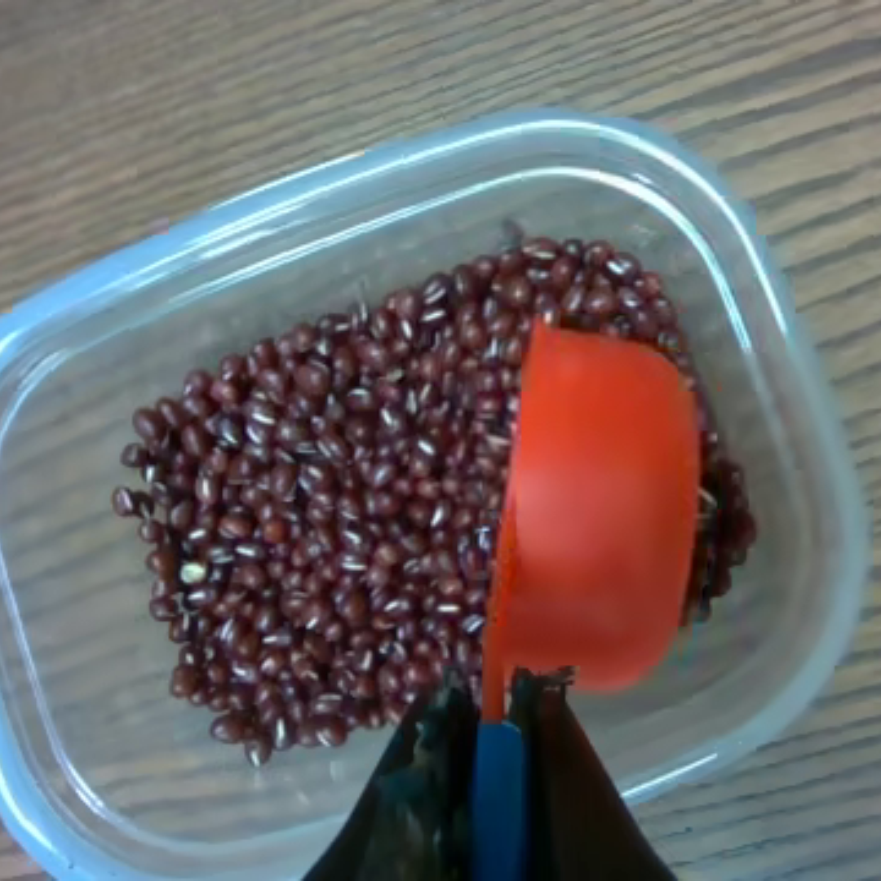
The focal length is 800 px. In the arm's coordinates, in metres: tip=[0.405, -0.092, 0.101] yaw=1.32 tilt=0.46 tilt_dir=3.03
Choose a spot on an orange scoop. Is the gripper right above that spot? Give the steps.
Orange scoop: at (605, 444)
Spot straight below the gripper: (545, 586)
Error right in the image ≈ 0.012 m
Error up in the image ≈ 0.034 m
Image right, in the arm's axes = (cos(yaw), sin(yaw)) = (cos(1.32), sin(1.32)) = (0.248, 0.969)
Image up, in the arm's axes = (-sin(yaw), cos(yaw)) = (-0.969, 0.248)
Move = error right · image right + error up · image up = 0.012 · (0.248, 0.969) + 0.034 · (-0.969, 0.248) = (-0.030, 0.020) m
New position = tip + move = (0.405, -0.092) + (-0.030, 0.020) = (0.375, -0.072) m
Distance to move = √((-0.030)² + 0.020²) = 0.036 m
Lined up (within 0.02 m)? 0.036 ≥ 0.02, so no
